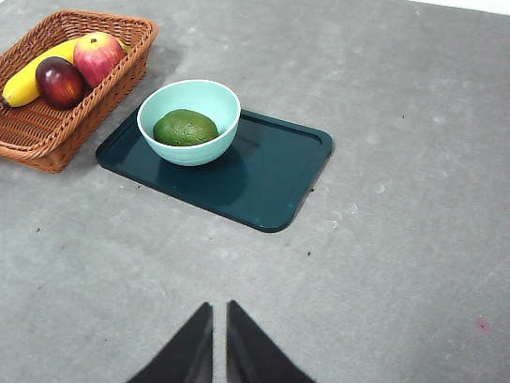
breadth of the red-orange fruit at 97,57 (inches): 2.7
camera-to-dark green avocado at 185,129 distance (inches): 18.9
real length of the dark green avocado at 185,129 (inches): 3.0
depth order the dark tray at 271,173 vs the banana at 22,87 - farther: banana
